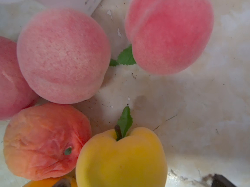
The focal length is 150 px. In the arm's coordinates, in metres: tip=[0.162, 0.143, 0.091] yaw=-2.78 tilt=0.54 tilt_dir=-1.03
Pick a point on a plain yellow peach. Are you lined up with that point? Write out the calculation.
Plain yellow peach: at (121, 174)
Going straight down, the gripper lands at: (144, 175)
Error right in the picture: about -0.017 m
Error up in the picture: about 0.001 m
Picture right, in the arm's axes = (cos(yaw), sin(yaw)) = (cos(-2.78), sin(-2.78)) = (-0.935, -0.354)
Picture up, in the arm's axes = (-sin(yaw), cos(yaw)) = (0.354, -0.935)
Move = error right * picture right + error up * picture up = -0.017 * (-0.935, -0.354) + 0.001 * (0.354, -0.935) = (0.016, 0.005) m
Goal = tip + move = (0.162, 0.143) + (0.016, 0.005) = (0.178, 0.148) m
Distance to move = sqrt(0.016^2 + 0.005^2) = 0.017 m
Lined up (within 0.02 m)? 0.017 < 0.02, so yes
